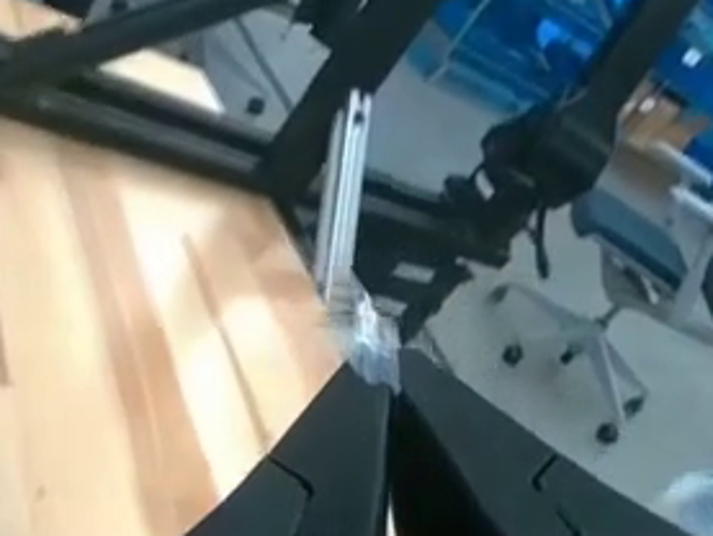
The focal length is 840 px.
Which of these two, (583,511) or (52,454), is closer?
(583,511)

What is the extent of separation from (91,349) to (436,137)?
12.904 feet

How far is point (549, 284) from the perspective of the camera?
336.7cm

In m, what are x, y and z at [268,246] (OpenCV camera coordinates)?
(-0.062, -0.016, 0.585)

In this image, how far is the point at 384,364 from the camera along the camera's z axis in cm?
10.1

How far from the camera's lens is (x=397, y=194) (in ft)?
2.46

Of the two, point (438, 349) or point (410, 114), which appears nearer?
point (438, 349)

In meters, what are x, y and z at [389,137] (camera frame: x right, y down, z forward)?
(0.148, -0.597, 3.804)

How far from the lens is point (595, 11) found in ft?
16.54

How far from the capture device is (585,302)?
11.106 ft

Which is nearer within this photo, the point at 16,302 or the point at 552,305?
the point at 16,302

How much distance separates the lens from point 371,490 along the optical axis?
6.9cm

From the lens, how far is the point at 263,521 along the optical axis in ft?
0.21

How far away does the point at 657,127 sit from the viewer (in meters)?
5.11

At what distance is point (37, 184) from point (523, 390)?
7.685 feet

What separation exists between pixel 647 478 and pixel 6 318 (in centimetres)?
265.3

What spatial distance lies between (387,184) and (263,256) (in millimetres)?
211
